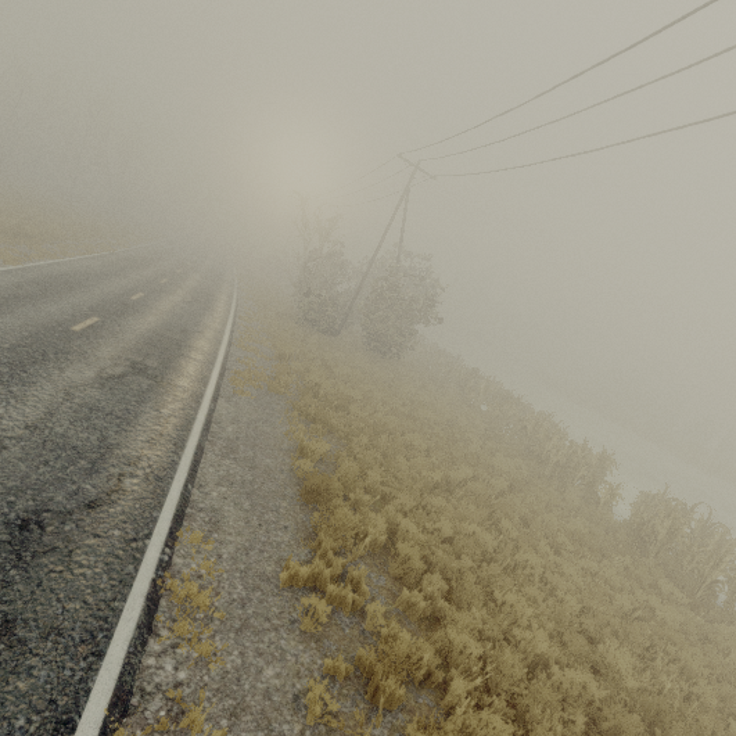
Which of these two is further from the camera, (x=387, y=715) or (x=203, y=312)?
(x=203, y=312)

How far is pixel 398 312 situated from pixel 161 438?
19523 mm

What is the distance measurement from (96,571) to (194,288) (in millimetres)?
21798

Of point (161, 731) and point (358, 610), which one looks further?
point (358, 610)

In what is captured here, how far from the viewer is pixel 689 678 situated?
7462 millimetres

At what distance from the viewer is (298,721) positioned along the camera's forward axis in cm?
448

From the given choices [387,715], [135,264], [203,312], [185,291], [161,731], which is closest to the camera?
[161,731]

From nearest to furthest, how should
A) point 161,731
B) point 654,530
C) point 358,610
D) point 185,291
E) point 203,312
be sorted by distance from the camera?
point 161,731 → point 358,610 → point 654,530 → point 203,312 → point 185,291

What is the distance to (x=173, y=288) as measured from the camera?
2238cm

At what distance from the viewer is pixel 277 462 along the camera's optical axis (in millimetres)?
9676

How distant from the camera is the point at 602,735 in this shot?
19.8 ft

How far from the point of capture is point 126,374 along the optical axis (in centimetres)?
1038

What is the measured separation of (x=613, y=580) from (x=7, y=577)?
1112 centimetres

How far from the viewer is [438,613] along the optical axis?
23.2ft

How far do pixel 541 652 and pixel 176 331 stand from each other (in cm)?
1386

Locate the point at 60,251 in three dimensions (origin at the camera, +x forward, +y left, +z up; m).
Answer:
(21.42, 14.52, 5.47)

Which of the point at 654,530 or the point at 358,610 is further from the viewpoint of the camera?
the point at 654,530

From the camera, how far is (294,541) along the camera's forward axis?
726 centimetres

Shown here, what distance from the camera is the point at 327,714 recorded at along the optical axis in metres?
4.66

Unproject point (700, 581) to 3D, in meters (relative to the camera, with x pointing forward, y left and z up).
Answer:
(11.13, -8.57, -5.51)

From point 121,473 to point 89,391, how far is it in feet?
9.43
